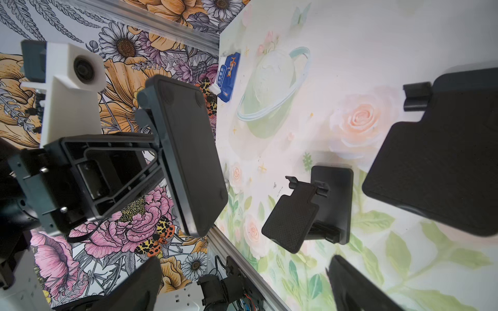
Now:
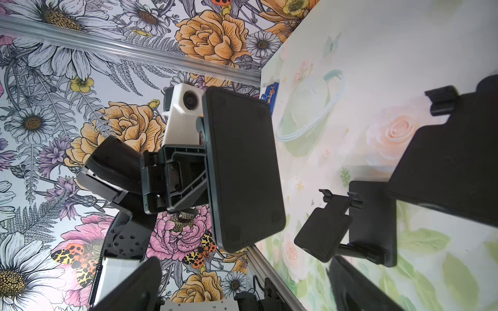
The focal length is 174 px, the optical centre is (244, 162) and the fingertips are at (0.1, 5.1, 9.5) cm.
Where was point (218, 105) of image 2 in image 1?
[167, 97]
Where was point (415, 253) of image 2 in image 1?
[364, 231]
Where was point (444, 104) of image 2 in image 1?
[418, 100]
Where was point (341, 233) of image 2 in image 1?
[309, 223]
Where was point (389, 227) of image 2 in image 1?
[345, 210]
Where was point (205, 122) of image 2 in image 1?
[156, 118]
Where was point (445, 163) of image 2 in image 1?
[419, 164]
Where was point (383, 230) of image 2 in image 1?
[339, 212]
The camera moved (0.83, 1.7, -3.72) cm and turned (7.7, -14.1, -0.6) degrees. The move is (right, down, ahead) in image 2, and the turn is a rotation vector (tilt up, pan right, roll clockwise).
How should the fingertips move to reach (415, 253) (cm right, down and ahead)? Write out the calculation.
Same point in image 1: (364, 231)
Lens distortion: small
Corrected for the turn = (364, 231) rotated by (-7.7, 14.1, 0.6) degrees = (455, 285)
Disparity in x = 455 − 415 = 40 px
Pixels from centre = 455 − 244 = 211 px
Depth = (focal length × move right − pixels from centre × move ahead) ÷ disparity = (174 × 0.83 − 211 × (-3.72)) ÷ 40 = (144.42 − (-784.92)) ÷ 40 = 929.34 ÷ 40 = 23.2 cm
Right of the camera ≈ 22.8 cm
Down from the camera ≈ 11.3 cm
Offset = (right, down, depth) − fingertips = (22.8, 11.3, 23.2) − (0.1, 5.1, 9.5) = (22.7, 6.2, 13.7) cm
Between the fingers? no
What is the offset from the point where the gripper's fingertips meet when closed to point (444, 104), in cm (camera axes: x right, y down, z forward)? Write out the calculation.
Same point in image 1: (418, 100)
Lens distortion: small
Corrected for the turn = (418, 100) rotated by (-7.7, 14.1, 0.6) degrees = (522, 111)
Disparity in x = 522 − 444 = 78 px
Pixels from centre = 522 − 244 = 278 px
Depth = (focal length × move right − pixels from centre × move ahead) ÷ disparity = (174 × 0.83 − 278 × (-3.72)) ÷ 78 = (144.42 − (-1034.16)) ÷ 78 = 1178.58 ÷ 78 = 15.1 cm
Right of the camera ≈ 17.4 cm
Down from the camera ≈ -4.7 cm
Offset = (right, down, depth) − fingertips = (17.4, -4.7, 15.1) − (0.1, 5.1, 9.5) = (17.3, -9.8, 5.6) cm
Between the fingers? no
